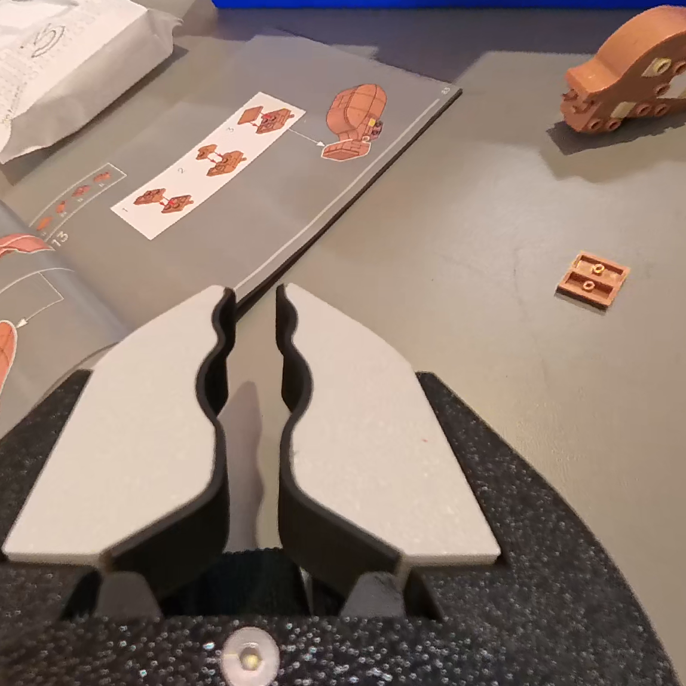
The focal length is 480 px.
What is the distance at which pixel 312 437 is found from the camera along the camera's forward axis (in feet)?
0.264

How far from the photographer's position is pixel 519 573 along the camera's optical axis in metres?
0.067

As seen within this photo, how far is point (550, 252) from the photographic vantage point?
19.1 cm

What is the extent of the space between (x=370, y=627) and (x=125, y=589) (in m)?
0.029

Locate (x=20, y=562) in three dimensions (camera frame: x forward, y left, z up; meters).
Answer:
(0.056, 0.042, -0.028)

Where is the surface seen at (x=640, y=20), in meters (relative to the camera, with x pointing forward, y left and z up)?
(0.187, -0.100, 0.113)

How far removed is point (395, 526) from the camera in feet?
0.226

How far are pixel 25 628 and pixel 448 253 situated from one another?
176 mm

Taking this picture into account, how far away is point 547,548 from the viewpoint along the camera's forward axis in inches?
2.77

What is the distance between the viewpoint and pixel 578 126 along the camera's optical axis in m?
0.207

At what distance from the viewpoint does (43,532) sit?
59mm

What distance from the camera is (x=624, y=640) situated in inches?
2.44

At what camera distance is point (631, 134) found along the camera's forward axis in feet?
0.698

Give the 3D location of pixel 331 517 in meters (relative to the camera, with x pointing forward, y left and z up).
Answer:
(0.068, 0.002, -0.024)
